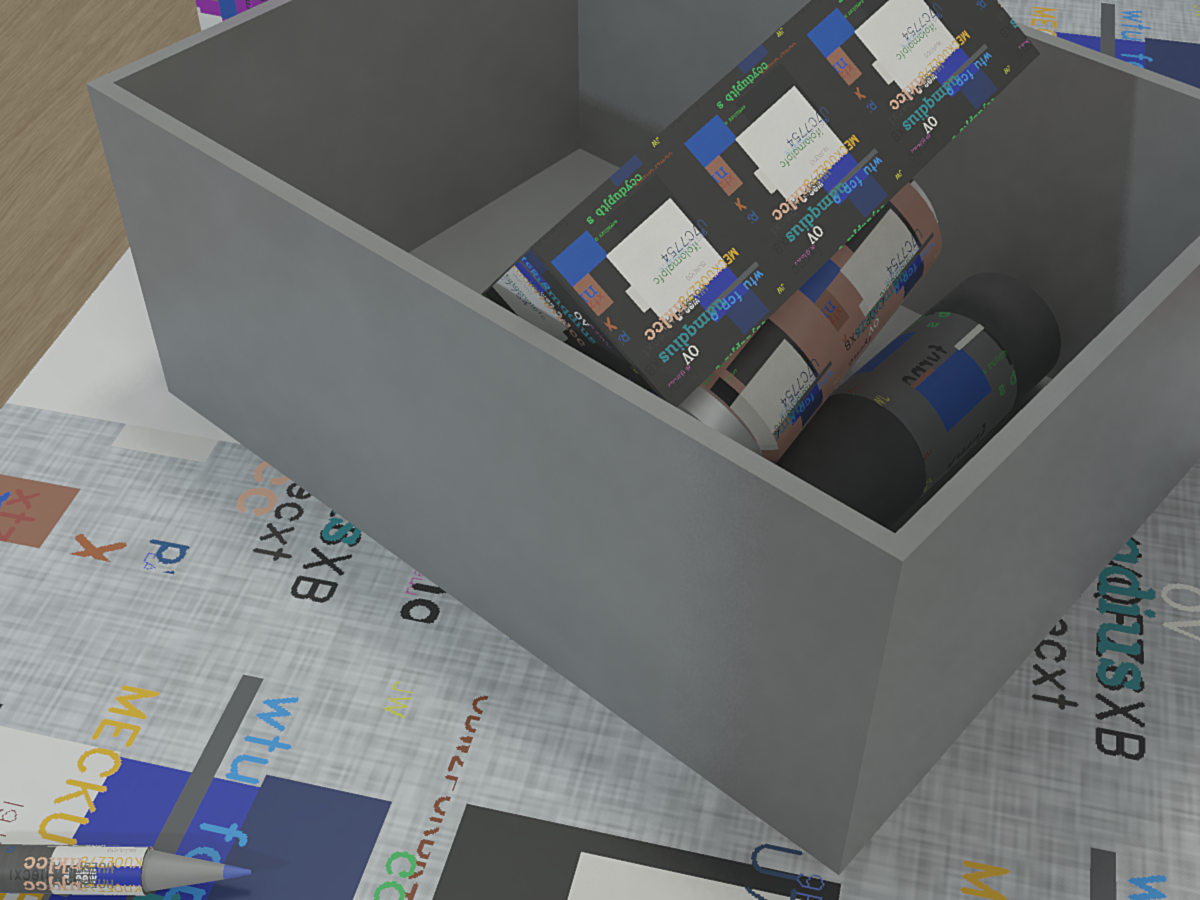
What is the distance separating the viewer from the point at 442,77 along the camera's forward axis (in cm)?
77.2

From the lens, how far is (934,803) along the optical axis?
0.569 m

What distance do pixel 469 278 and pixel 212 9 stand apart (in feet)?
0.606

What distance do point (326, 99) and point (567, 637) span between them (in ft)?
0.972

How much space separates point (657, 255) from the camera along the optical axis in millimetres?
507

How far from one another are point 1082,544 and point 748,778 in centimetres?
16.7

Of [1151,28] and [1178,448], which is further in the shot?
[1151,28]

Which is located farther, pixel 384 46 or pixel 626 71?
pixel 626 71

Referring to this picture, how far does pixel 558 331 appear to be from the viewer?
1.723ft

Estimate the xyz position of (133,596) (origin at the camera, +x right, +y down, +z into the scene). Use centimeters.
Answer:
(-20.0, 6.3, 64.4)

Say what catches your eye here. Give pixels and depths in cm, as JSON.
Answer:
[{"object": "box", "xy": [760, 184], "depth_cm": 52.4}]

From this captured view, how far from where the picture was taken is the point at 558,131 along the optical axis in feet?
2.847

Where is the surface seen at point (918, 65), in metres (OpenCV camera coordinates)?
(0.117, -0.141, 0.551)

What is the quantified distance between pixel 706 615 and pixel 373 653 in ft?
0.558

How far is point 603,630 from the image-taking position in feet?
1.868

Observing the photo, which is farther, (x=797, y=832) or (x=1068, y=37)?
(x=1068, y=37)

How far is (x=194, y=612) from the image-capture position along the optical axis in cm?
63.8

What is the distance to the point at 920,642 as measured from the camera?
0.484 metres
